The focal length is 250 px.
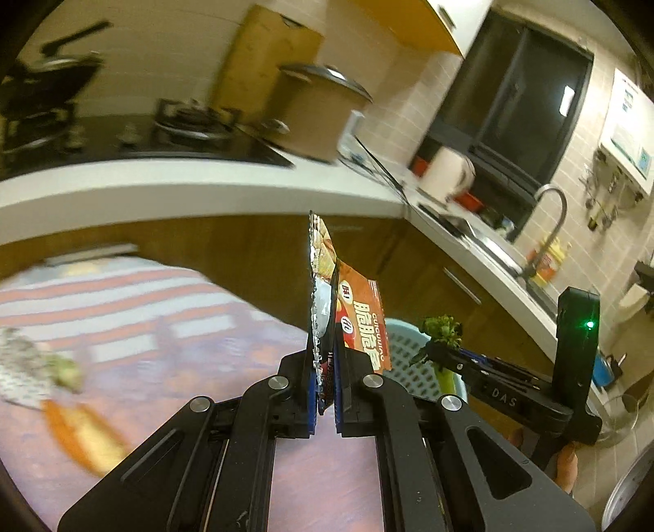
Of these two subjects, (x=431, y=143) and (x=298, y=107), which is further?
(x=431, y=143)

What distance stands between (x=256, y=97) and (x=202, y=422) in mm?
894

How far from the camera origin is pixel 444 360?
193 mm

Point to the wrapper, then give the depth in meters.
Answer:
[360, 323], 0.149 meters

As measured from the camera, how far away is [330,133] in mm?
545

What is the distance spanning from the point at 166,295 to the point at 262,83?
763 millimetres

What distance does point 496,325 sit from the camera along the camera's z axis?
1.819ft

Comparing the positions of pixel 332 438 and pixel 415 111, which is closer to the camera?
pixel 332 438

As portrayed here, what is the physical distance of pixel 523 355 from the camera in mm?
500

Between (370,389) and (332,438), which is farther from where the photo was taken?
(332,438)

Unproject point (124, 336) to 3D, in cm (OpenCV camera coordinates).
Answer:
(-20.6, 6.6, 18.9)

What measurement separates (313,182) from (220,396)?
1.232 ft

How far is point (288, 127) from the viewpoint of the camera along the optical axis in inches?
20.45

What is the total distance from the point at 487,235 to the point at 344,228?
0.81 meters

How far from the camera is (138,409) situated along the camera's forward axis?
14.9cm

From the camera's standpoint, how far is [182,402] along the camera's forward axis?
17.7 centimetres

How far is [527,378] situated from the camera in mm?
157

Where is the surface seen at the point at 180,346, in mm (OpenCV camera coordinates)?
(-148, 76, 216)
